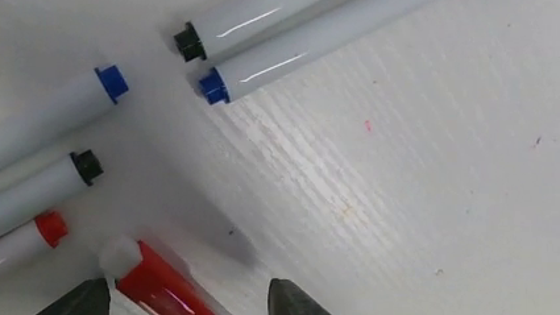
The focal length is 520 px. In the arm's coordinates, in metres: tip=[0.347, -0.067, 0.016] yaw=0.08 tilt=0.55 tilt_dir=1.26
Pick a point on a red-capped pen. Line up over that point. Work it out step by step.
Red-capped pen: pixel (165, 294)
Where the gripper would land: (186, 286)
Error right in the picture: about -0.006 m
Error up in the picture: about -0.002 m
Picture right, in the arm's axes = (cos(yaw), sin(yaw)) = (cos(0.08), sin(0.08)) = (0.997, 0.080)
Picture up, in the arm's axes = (-sin(yaw), cos(yaw)) = (-0.080, 0.997)
Move = error right * picture right + error up * picture up = -0.006 * (0.997, 0.080) + (-0.002) * (-0.080, 0.997) = (-0.006, -0.002) m
New position = tip + move = (0.347, -0.067) + (-0.006, -0.002) = (0.341, -0.069) m
Distance to move = sqrt((-0.006)^2 + (-0.002)^2) = 0.006 m
Already lined up (within 0.02 m)? 0.006 < 0.02, so yes
